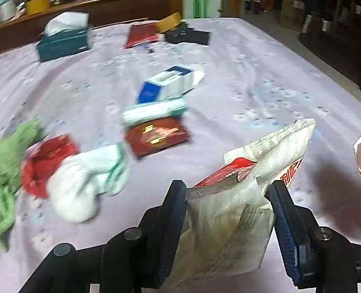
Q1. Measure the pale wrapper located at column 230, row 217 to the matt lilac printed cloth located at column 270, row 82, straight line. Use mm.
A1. 354 mm.

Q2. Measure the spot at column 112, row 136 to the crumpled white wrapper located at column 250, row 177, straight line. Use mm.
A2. 237 mm.

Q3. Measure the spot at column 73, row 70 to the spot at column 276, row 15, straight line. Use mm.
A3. 4166 mm.

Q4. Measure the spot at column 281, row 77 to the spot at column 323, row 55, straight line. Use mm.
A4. 2511 mm.

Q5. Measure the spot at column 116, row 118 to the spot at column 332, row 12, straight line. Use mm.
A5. 3255 mm.

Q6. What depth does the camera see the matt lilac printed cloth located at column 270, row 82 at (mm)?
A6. 396 mm.

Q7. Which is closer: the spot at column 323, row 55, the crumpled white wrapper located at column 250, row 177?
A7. The crumpled white wrapper located at column 250, row 177.

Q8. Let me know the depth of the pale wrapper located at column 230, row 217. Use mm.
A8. 101 mm.

